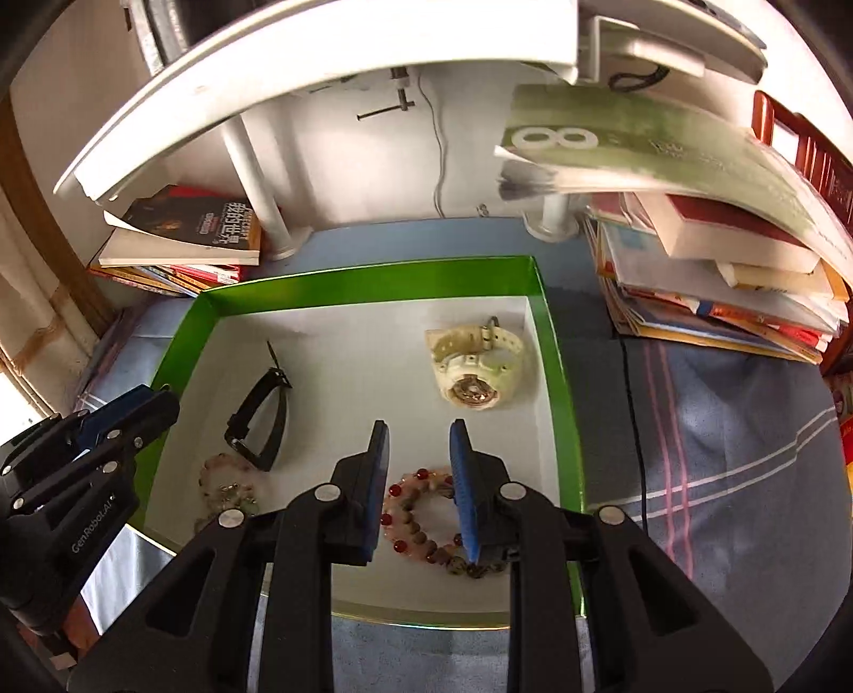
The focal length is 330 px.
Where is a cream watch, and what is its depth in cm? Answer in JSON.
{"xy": [475, 368], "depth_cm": 19.1}
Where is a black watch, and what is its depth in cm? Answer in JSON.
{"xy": [262, 421], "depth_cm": 23.0}
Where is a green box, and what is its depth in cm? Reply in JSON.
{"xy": [373, 277], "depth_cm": 22.2}
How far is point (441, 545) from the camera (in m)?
0.163
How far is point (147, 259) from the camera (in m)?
0.265
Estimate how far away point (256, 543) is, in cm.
6.1
